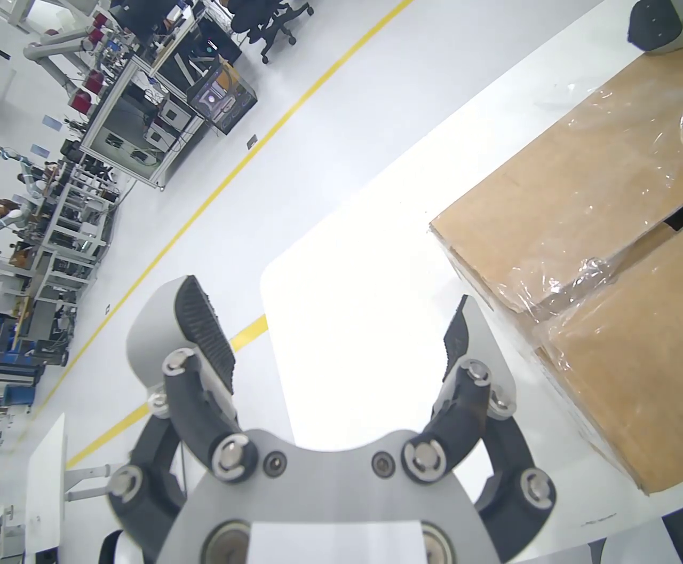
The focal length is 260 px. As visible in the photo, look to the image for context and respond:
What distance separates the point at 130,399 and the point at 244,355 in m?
1.462

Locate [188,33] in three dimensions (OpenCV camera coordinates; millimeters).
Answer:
(-1370, -2387, 2226)

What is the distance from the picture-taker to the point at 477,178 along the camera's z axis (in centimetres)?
39.5

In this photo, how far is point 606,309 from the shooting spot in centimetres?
15.6

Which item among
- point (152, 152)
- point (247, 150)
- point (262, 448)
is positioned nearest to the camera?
point (262, 448)

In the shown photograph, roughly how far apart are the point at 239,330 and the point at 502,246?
1.560 metres

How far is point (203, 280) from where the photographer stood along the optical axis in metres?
1.953

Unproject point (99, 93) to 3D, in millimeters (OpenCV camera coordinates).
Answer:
(-2710, -2224, 2691)

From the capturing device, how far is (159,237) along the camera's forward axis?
2.676 m

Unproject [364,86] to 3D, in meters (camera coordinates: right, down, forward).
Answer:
(0.200, -1.261, 1.572)

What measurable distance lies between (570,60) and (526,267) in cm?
44.0

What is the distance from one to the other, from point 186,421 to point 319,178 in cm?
162.5

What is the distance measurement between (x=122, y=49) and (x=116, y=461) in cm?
393.1

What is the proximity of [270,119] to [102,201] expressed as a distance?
3912mm

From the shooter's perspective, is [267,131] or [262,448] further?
[267,131]

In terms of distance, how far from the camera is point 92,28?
216.7 cm

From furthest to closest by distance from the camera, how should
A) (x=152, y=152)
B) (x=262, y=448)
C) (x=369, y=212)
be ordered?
(x=152, y=152), (x=369, y=212), (x=262, y=448)

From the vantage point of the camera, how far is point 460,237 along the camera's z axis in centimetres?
22.6

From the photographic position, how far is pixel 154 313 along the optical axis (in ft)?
0.292

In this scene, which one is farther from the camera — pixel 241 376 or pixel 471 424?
pixel 241 376

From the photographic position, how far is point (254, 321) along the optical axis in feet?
4.936

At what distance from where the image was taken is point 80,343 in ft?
10.868
